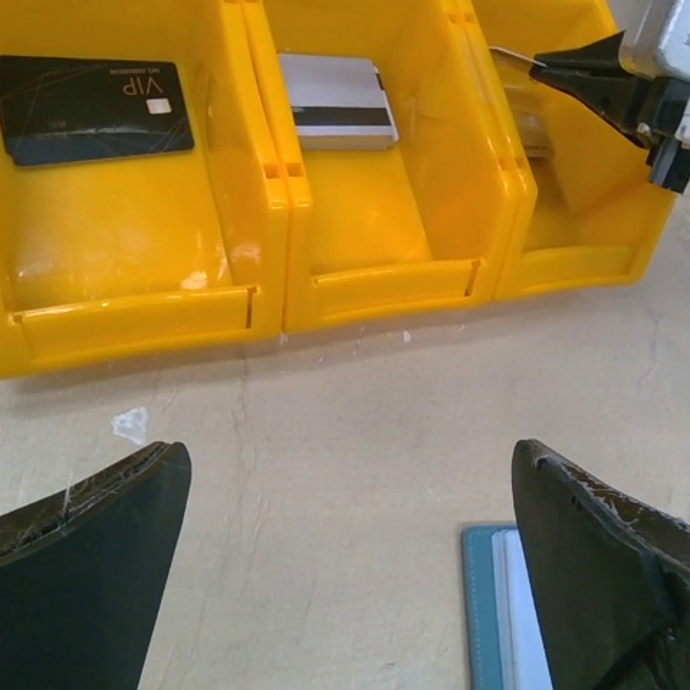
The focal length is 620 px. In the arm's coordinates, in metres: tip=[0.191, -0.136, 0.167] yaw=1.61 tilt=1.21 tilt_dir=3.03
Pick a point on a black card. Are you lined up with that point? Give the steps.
Black card: at (85, 108)
Where the gripper would land if it went straight down: (233, 513)
Offset right in the picture ≈ -0.093 m
Offset up in the picture ≈ 0.191 m
Picture right, in the arm's axes = (cos(yaw), sin(yaw)) = (cos(1.61), sin(1.61)) = (-0.039, 0.999)
Picture up, in the arm's axes = (-sin(yaw), cos(yaw)) = (-0.999, -0.039)
Move = offset right × picture right + offset up × picture up = -0.093 × (-0.039, 0.999) + 0.191 × (-0.999, -0.039) = (-0.187, -0.100) m
New position = tip + move = (0.191, -0.136) + (-0.187, -0.100) = (0.004, -0.236) m
Length of the move = √((-0.187)² + (-0.100)²) = 0.212 m
Lined up (within 0.02 m)? 0.212 ≥ 0.02, so no
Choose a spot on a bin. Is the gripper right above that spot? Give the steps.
Bin: at (118, 252)
Where the gripper would land if it went straight down: (233, 513)
Offset right in the picture ≈ -0.066 m
Offset up in the picture ≈ 0.119 m
Picture right, in the arm's axes = (cos(yaw), sin(yaw)) = (cos(1.61), sin(1.61)) = (-0.039, 0.999)
Picture up, in the arm's axes = (-sin(yaw), cos(yaw)) = (-0.999, -0.039)
Move = offset right × picture right + offset up × picture up = -0.066 × (-0.039, 0.999) + 0.119 × (-0.999, -0.039) = (-0.116, -0.071) m
New position = tip + move = (0.191, -0.136) + (-0.116, -0.071) = (0.075, -0.207) m
Length of the move = √((-0.116)² + (-0.071)²) = 0.136 m
Lined up (within 0.02 m)? 0.136 ≥ 0.02, so no
